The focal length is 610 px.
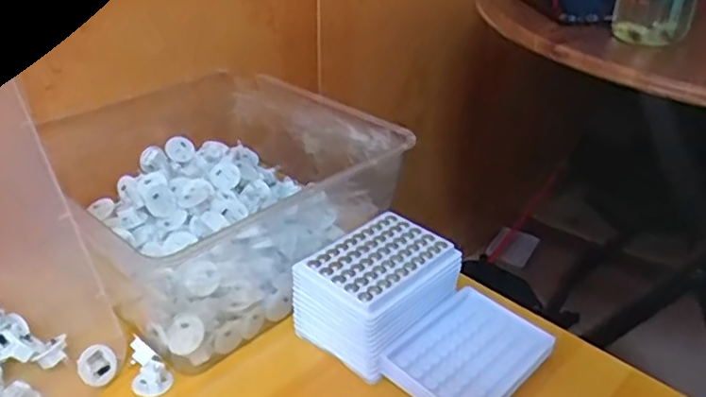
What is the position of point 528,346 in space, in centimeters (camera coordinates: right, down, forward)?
(15.3, 12.9, 53.2)

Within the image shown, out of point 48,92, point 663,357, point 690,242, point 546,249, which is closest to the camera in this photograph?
point 48,92

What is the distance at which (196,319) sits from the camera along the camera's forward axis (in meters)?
0.507

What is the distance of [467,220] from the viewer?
1500 millimetres

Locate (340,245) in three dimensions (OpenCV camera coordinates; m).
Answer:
(-0.011, 0.042, 0.550)

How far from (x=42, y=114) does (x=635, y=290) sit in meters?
1.261

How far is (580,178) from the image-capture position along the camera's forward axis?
4.209 feet

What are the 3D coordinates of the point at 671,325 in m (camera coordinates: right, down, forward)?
(0.551, 0.220, 1.055)

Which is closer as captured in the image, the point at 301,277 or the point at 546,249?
the point at 301,277

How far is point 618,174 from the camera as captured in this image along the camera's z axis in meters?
1.202

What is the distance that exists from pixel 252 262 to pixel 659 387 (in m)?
0.375

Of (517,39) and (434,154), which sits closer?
(517,39)

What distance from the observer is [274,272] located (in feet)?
1.917

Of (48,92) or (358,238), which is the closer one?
(358,238)

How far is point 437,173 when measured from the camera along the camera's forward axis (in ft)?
4.678

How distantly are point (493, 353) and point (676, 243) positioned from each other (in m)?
0.996

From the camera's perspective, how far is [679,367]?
108.5 cm

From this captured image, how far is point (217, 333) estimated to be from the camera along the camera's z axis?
0.524 metres

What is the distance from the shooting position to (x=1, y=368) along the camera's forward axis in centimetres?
49.8

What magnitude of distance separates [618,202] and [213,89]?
94.8cm

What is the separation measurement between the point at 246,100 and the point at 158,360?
0.343m

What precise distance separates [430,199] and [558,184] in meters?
0.321

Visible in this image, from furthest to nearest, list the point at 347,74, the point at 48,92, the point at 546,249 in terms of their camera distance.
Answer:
the point at 546,249 → the point at 347,74 → the point at 48,92
